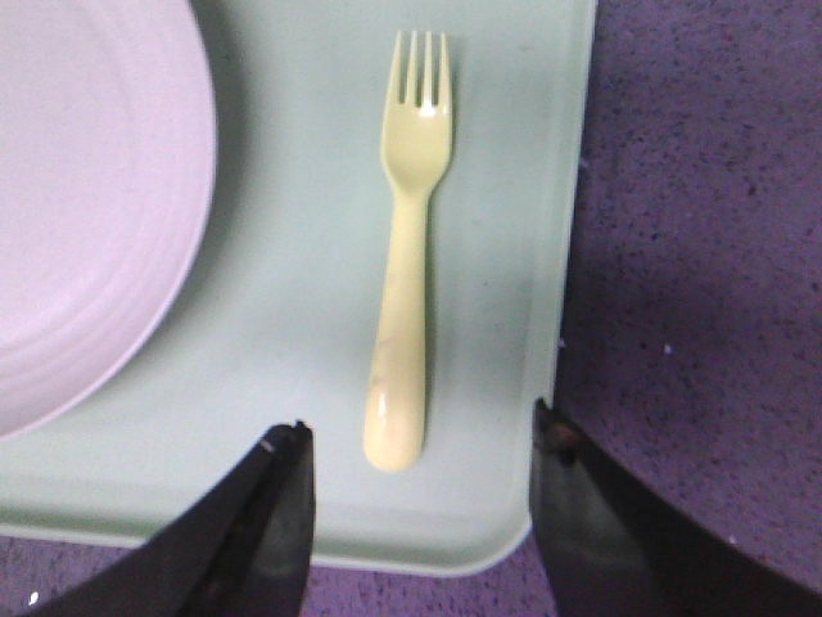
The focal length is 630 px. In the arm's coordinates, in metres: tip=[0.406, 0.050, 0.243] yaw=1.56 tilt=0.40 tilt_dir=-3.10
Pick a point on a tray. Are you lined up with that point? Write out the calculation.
Tray: at (263, 341)
Going straight down, the gripper lands at: (427, 393)
Gap right in the image ≈ -0.060 m
Gap up in the image ≈ 0.020 m
Image right, in the arm's axes = (cos(yaw), sin(yaw)) = (cos(1.56), sin(1.56)) = (0.011, 1.000)
Image up, in the arm's axes = (-sin(yaw), cos(yaw)) = (-1.000, 0.011)
Move = gap right × image right + gap up × image up = -0.060 × (0.011, 1.000) + 0.020 × (-1.000, 0.011) = (-0.021, -0.060) m
Goal = tip + move = (0.406, 0.050) + (-0.021, -0.060) = (0.385, -0.010) m
Distance to move = √((-0.021)² + (-0.060)²) = 0.064 m
Lined up (within 0.02 m)? 0.064 ≥ 0.02, so no
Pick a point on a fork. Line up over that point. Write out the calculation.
Fork: at (415, 151)
Going straight down, the gripper lands at: (427, 393)
Gap right in the image ≈ -0.002 m
Gap up in the image ≈ 0.089 m
Image right, in the arm's axes = (cos(yaw), sin(yaw)) = (cos(1.56), sin(1.56)) = (0.011, 1.000)
Image up, in the arm's axes = (-sin(yaw), cos(yaw)) = (-1.000, 0.011)
Move = gap right × image right + gap up × image up = -0.002 × (0.011, 1.000) + 0.089 × (-1.000, 0.011) = (-0.089, -0.001) m
Goal = tip + move = (0.406, 0.050) + (-0.089, -0.001) = (0.317, 0.049) m
Distance to move = √((-0.089)² + (-0.001)²) = 0.089 m
Already lined up (within 0.02 m)? 0.089 ≥ 0.02, so no
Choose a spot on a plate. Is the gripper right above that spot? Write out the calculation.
Plate: at (107, 97)
Going straight down, the gripper lands at: (427, 393)
Gap right in the image ≈ -0.114 m
Gap up in the image ≈ 0.111 m
Image right, in the arm's axes = (cos(yaw), sin(yaw)) = (cos(1.56), sin(1.56)) = (0.011, 1.000)
Image up, in the arm's axes = (-sin(yaw), cos(yaw)) = (-1.000, 0.011)
Move = gap right × image right + gap up × image up = -0.114 × (0.011, 1.000) + 0.111 × (-1.000, 0.011) = (-0.112, -0.113) m
Goal = tip + move = (0.406, 0.050) + (-0.112, -0.113) = (0.294, -0.063) m
Distance to move = √((-0.112)² + (-0.113)²) = 0.159 m
Lined up (within 0.02 m)? 0.159 ≥ 0.02, so no
